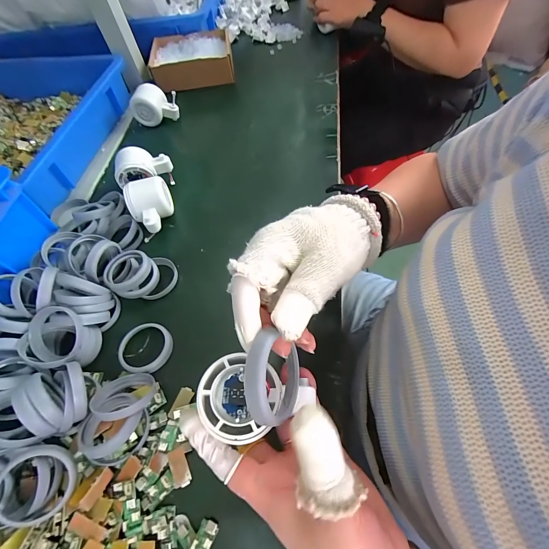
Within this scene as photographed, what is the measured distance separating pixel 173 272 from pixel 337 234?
0.876 ft

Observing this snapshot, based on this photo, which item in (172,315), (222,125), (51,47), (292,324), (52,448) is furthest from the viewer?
(51,47)

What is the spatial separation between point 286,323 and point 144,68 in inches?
29.83

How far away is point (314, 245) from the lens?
0.660ft

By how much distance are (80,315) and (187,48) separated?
64.9 centimetres

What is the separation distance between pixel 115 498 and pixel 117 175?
0.411 meters

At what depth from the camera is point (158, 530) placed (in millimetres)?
254

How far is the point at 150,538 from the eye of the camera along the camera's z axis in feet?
0.833

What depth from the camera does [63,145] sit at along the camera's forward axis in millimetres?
468

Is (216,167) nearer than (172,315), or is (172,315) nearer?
(172,315)

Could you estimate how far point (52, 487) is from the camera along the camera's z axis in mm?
273

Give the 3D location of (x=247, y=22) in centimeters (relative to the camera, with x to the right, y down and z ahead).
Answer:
(-7.2, -67.4, 78.9)

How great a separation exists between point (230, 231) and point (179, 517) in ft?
1.166

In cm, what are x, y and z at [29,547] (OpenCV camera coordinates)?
(-21.0, 23.4, 25.2)

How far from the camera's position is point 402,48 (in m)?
0.658

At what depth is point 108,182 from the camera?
1.689ft

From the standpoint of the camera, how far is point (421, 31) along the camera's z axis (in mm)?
636

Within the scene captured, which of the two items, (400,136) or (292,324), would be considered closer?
(292,324)

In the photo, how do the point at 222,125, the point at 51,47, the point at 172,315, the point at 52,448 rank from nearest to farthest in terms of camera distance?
1. the point at 52,448
2. the point at 172,315
3. the point at 222,125
4. the point at 51,47

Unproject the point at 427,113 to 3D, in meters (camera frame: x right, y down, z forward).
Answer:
(0.396, -0.415, 0.760)

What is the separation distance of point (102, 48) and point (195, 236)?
0.678m

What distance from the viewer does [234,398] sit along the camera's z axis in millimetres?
200

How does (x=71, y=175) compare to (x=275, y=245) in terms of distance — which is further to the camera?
(x=71, y=175)
